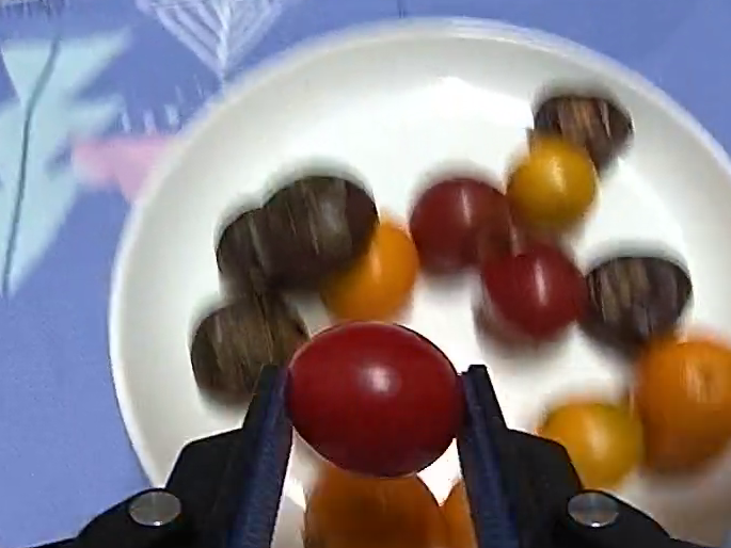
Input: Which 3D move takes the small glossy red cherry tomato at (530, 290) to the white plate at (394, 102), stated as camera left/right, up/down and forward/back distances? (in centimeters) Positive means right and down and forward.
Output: (-4.3, -7.7, 7.8)
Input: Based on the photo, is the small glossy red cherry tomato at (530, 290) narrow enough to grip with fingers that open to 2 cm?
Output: No.
